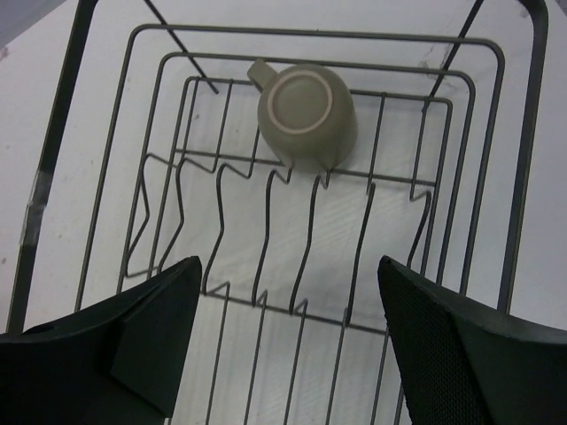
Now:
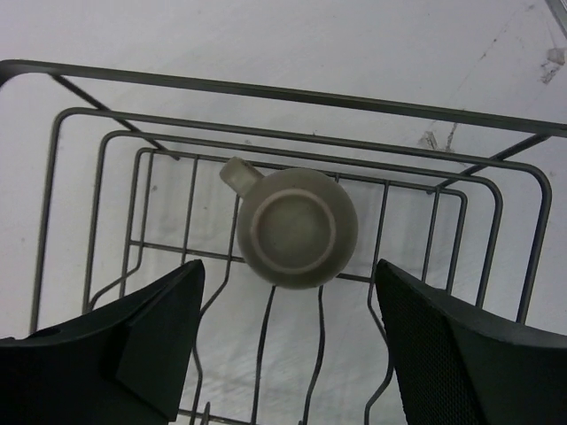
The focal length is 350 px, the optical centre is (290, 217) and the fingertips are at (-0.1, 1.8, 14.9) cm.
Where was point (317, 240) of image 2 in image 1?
[318, 107]
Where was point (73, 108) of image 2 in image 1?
[142, 25]
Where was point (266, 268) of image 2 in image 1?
[279, 135]
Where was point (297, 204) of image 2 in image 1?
[304, 81]
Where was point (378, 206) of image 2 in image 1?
[376, 116]
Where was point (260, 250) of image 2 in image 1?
[274, 119]
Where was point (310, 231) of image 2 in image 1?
[313, 101]
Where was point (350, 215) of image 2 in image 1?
[343, 87]
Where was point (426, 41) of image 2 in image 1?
out of view
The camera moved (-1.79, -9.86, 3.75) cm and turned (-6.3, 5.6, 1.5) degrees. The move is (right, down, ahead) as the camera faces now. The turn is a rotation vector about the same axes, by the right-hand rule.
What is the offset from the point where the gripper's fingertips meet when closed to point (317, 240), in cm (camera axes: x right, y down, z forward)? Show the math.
In image 1: (318, 107)
Lens distortion: small
Without the rotation = (318, 107) rotated by (6.3, -5.6, -1.5) degrees = (281, 63)
Parallax in y = 63 - 240 = -177 px
Pixels from centre = 63 - 217 = -154 px
Depth = (focal length * move down - pixels from centre * move ahead) / parallax = (350 * (-9.86) - (-154) * 3.75) / (-177) = (-3451 - (-577.5)) / (-177) = -2873.5 / (-177) = 16.2 cm
Right of the camera = (x - centre x) * depth / focal length = (317 - 290) * 16.2 / 350 = 1.2 cm
Down from the camera = (y - centre y) * depth / focal length = (240 - 217) * 16.2 / 350 = 1.1 cm
Offset = (right, down, depth) - fingertips = (1.2, 1.1, 16.2) - (-0.1, 1.8, 14.9) = (1.3, -0.7, 1.3) cm
Is that point where the fingertips would close? maybe
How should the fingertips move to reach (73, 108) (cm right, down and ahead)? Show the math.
In image 1: (142, 25)
Lens distortion: small
Without the rotation = (142, 25) rotated by (6.3, -5.6, -1.5) degrees = (81, -35)
Parallax in y = -35 - 108 = -143 px
Pixels from centre = -35 - 217 = -252 px
Depth = (focal length * move down - pixels from centre * move ahead) / parallax = (350 * (-9.86) - (-252) * 3.75) / (-143) = (-3451 - (-945)) / (-143) = -2506 / (-143) = 17.5 cm
Right of the camera ≈ -11.0 cm
Down from the camera ≈ -5.6 cm
Offset = (right, down, depth) - fingertips = (-11.0, -5.6, 17.5) - (-0.1, 1.8, 14.9) = (-10.9, -7.4, 2.6) cm
Is that point where the fingertips would close? no
